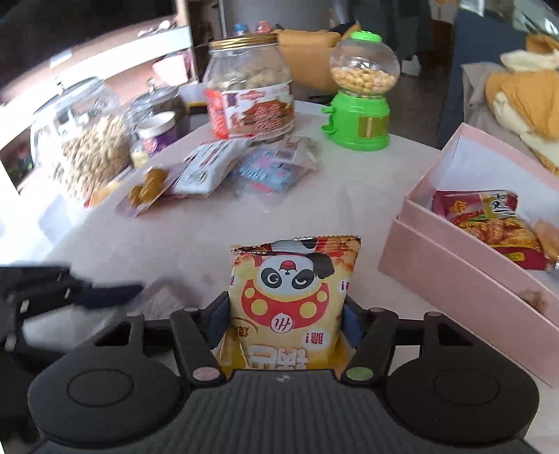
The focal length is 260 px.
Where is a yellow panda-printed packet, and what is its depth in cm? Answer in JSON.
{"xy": [288, 289], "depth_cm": 10.7}
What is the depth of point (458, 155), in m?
0.24
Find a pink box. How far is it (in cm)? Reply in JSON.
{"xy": [463, 276], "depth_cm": 12.6}
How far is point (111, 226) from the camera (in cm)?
23.1
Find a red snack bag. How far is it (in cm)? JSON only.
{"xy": [488, 215], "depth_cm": 16.3}
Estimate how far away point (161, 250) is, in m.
0.21
